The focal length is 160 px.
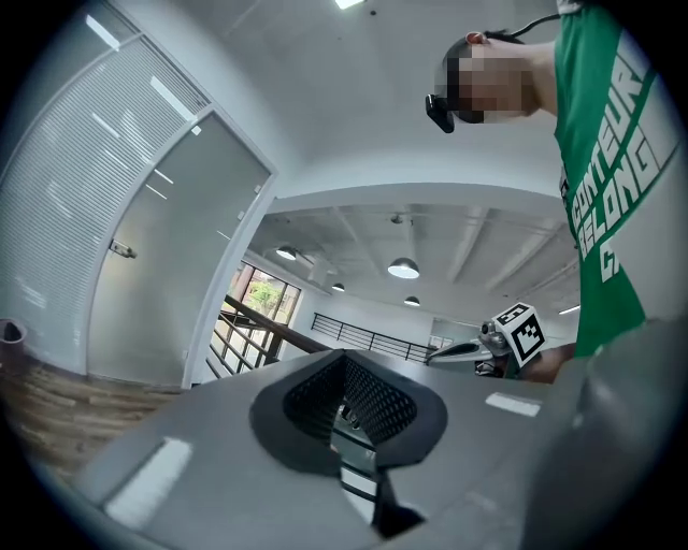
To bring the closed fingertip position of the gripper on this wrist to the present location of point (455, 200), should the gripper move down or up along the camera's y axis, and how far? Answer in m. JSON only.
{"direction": "up", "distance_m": 0.521}

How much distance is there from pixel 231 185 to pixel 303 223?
3.049 m

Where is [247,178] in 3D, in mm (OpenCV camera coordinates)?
(-858, -810, 1194)

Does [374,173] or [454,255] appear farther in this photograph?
[454,255]

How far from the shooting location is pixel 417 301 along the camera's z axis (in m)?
4.728

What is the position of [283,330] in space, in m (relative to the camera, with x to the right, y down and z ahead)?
(-0.394, 0.381, 0.962)

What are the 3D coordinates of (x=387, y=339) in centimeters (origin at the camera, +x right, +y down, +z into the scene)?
(157.8, 260.3, 570.1)

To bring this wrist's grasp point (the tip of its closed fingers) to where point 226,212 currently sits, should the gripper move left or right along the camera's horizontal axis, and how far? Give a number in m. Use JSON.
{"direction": "left", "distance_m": 0.977}

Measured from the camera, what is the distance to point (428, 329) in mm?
5387

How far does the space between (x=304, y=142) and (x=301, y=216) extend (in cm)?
223.9

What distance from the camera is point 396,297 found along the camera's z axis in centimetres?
589.8

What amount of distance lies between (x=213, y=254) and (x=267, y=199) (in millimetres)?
691

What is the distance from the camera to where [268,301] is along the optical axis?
5455 mm

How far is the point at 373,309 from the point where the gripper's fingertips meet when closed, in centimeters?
643.8

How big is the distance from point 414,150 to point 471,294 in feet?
19.580

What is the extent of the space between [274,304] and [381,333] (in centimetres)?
413.3

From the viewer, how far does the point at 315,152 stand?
1.756 meters

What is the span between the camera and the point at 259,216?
4.419ft

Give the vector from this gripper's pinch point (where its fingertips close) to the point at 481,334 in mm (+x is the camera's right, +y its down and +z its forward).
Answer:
(228, 58, 114)

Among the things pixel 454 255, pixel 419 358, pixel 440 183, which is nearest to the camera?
pixel 440 183

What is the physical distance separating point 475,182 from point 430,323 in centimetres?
580.6

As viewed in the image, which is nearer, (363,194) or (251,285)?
(363,194)

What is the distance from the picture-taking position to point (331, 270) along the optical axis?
4933mm

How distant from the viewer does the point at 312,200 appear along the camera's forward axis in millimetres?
1374

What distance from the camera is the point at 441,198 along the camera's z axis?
93.6cm

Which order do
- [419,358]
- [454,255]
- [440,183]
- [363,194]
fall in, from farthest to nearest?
[419,358] → [454,255] → [363,194] → [440,183]
